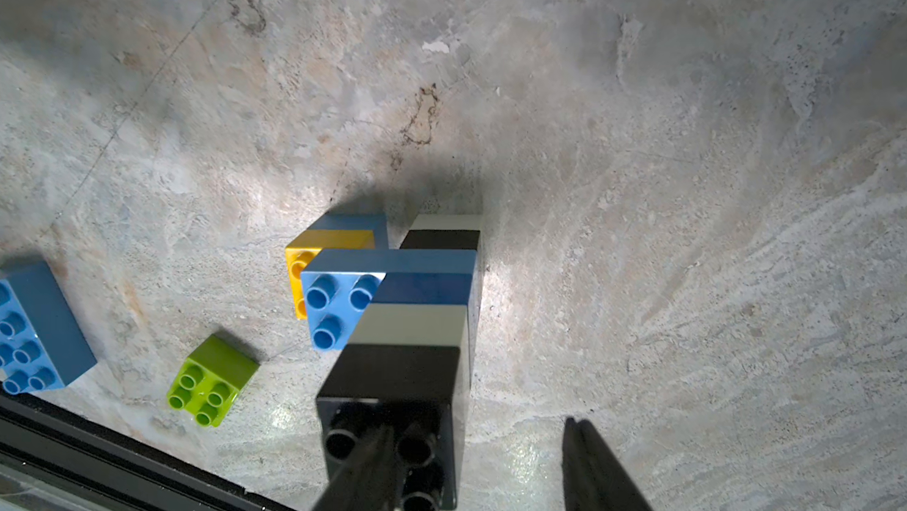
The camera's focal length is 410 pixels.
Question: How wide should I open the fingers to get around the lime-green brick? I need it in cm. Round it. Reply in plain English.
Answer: The width across the lime-green brick works out to 3 cm.

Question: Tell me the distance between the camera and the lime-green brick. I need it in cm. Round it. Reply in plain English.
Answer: The depth of the lime-green brick is 22 cm.

